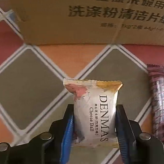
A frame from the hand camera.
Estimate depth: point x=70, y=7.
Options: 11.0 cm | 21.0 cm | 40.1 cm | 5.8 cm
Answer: 11.0 cm
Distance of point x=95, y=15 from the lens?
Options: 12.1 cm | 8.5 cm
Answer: 12.1 cm
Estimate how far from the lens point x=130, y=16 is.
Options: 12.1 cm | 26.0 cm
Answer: 12.1 cm
